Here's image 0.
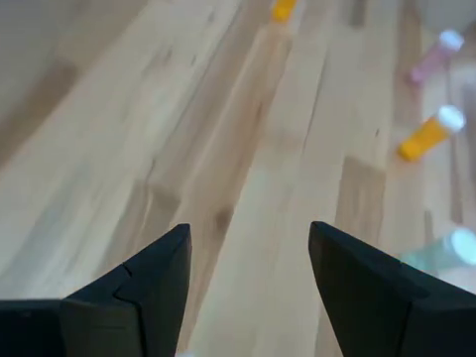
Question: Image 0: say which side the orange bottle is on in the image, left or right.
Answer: right

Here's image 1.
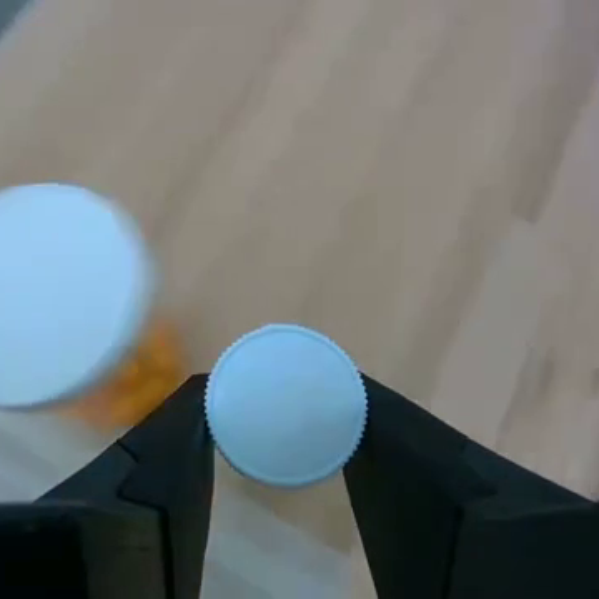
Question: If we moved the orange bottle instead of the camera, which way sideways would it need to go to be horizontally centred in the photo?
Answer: right

